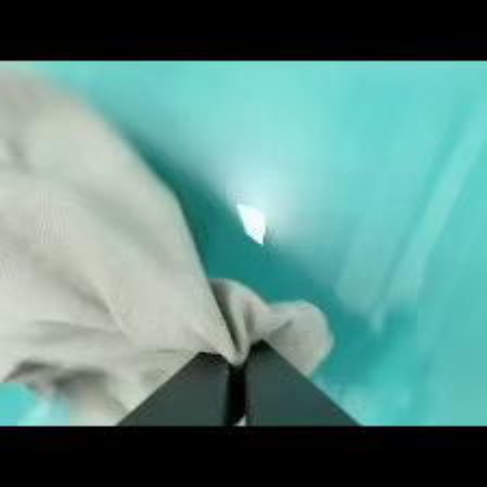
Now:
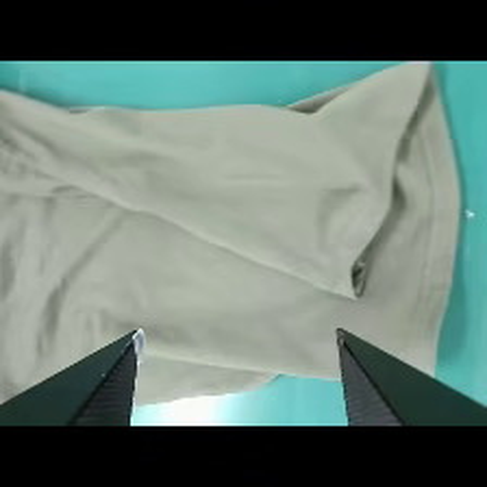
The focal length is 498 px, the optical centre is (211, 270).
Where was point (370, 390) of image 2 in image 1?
on the gripper
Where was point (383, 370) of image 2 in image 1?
on the gripper
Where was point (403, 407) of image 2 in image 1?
on the gripper
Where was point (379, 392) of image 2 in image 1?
on the gripper
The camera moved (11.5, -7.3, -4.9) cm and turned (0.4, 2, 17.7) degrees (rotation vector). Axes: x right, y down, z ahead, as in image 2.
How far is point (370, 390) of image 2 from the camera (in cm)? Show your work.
Match in image 1: it moves with the camera, so can't triangulate
Estimated depth ≈ 14.4 cm
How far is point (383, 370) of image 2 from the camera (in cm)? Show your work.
Match in image 1: it moves with the camera, so can't triangulate
Estimated depth ≈ 14.0 cm
